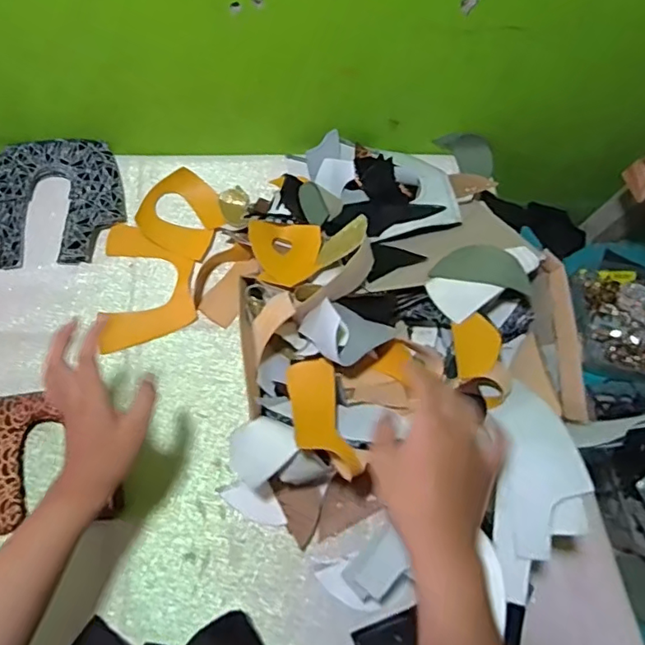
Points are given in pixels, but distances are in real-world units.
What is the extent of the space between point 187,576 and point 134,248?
1.235ft

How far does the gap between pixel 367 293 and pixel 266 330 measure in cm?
13.2

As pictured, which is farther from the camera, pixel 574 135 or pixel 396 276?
pixel 574 135

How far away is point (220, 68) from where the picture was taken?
2.034ft

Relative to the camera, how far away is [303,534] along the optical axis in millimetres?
609

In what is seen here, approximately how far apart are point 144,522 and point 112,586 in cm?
6.2

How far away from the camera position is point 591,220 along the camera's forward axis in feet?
3.17

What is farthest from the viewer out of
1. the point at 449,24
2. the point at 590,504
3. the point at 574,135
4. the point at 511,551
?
the point at 574,135

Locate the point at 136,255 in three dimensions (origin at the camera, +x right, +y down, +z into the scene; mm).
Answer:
(-252, -91, 688)

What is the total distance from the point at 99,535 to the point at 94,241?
348 mm

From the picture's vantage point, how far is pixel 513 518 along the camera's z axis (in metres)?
0.54

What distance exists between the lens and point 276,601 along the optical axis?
602mm

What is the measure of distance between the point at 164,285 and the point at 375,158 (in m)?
0.34

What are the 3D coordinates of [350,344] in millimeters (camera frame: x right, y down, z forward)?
(22, 14, 553)

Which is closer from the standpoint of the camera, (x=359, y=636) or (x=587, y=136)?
(x=359, y=636)

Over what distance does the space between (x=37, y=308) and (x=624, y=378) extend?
0.79 meters

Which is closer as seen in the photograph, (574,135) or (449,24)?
(449,24)

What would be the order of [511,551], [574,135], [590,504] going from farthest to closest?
1. [574,135]
2. [590,504]
3. [511,551]

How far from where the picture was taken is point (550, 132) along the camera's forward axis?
0.81 m

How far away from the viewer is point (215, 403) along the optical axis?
64.9cm

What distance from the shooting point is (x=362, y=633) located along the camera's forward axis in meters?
0.60

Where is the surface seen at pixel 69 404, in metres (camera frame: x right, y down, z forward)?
(-0.211, 0.065, 0.436)

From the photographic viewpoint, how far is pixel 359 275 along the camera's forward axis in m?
0.61
